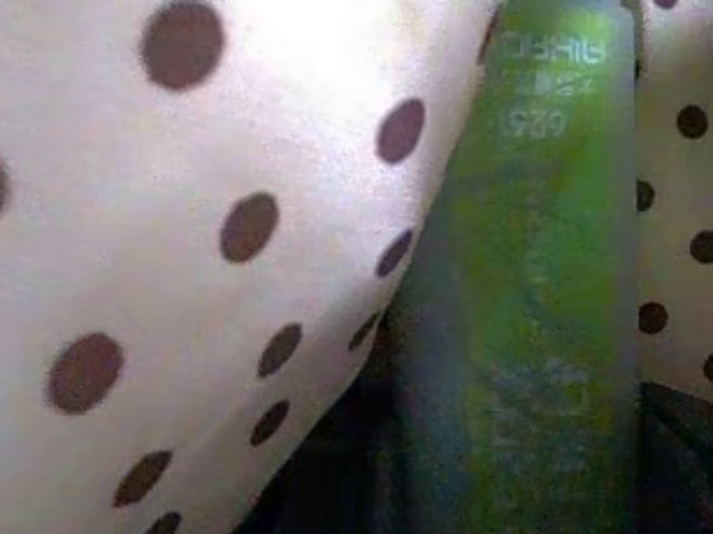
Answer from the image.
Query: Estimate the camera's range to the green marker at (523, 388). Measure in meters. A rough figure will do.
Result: 0.09
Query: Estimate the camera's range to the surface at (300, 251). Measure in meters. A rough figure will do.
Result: 0.06
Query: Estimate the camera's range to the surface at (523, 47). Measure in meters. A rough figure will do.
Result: 0.09
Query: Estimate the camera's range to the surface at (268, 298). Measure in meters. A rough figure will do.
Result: 0.06
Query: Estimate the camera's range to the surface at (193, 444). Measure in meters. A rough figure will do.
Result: 0.07
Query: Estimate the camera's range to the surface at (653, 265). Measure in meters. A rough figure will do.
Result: 0.10
